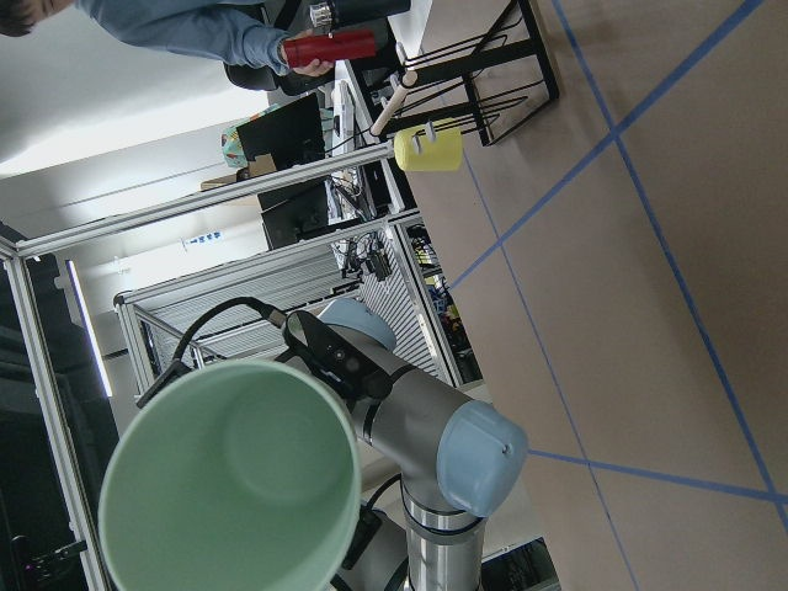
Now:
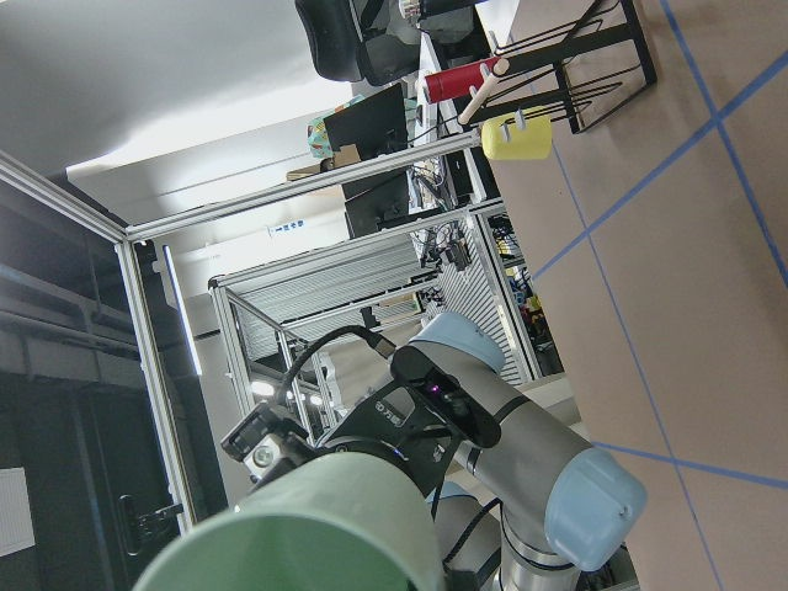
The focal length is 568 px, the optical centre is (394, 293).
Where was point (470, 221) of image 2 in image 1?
[389, 231]
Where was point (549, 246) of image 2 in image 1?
[465, 256]
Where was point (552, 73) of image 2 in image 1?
[462, 86]
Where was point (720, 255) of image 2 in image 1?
[622, 263]
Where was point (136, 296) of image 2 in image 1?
[28, 315]
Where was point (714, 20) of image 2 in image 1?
[610, 38]
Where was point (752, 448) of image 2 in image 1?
[657, 447]
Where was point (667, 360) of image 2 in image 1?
[578, 364]
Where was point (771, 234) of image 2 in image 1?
[667, 242]
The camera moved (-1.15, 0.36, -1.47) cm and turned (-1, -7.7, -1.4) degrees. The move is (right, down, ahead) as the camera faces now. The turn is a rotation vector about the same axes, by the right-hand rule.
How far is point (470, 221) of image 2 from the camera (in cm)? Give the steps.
Match in image 1: (389, 231)
Lens distortion: small
Without the rotation = (389, 231) rotated by (1, 7.7, 1.4) degrees = (467, 221)
Parallax in x = 467 − 470 = -3 px, too small to triangulate
Estimated depth ≈ 208.3 cm
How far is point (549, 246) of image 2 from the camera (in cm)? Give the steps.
Match in image 1: (465, 256)
Lens distortion: small
Without the rotation = (465, 256) rotated by (1, 7.7, 1.4) degrees = (546, 248)
Parallax in x = 546 − 549 = -3 px, too small to triangulate
Estimated depth ≈ 118.2 cm
